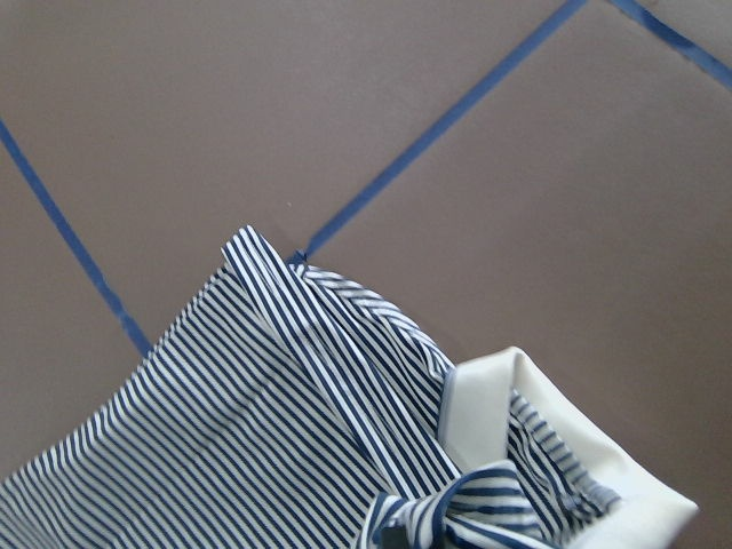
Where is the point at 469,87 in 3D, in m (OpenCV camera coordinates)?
(0.067, -0.123, 0.350)

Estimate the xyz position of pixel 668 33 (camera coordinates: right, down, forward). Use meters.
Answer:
(0.186, -0.148, 0.325)

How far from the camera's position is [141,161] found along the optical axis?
1.308 feet

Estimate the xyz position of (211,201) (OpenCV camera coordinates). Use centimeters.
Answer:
(-11.1, -5.0, 37.5)

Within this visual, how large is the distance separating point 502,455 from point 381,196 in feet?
0.572

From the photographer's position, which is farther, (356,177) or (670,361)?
(356,177)

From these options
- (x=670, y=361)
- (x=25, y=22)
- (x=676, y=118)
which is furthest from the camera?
(x=25, y=22)

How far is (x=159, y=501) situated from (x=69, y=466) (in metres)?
0.069

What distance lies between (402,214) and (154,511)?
24.0cm

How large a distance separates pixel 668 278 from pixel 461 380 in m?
0.133

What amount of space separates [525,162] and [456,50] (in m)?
0.095

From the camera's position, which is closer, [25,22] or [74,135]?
[74,135]

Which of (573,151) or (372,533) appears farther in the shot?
(573,151)

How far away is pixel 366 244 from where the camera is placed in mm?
341

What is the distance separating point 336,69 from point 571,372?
0.839 feet

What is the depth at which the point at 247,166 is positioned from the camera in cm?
37.4

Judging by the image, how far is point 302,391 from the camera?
12.34 inches

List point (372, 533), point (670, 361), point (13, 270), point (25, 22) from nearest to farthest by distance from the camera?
point (372, 533), point (670, 361), point (13, 270), point (25, 22)

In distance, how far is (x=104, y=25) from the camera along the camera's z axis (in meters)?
0.440

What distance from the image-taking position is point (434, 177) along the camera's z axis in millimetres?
341

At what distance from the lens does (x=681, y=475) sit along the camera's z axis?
27.4 cm

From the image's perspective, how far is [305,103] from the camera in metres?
0.375

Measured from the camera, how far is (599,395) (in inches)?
11.49
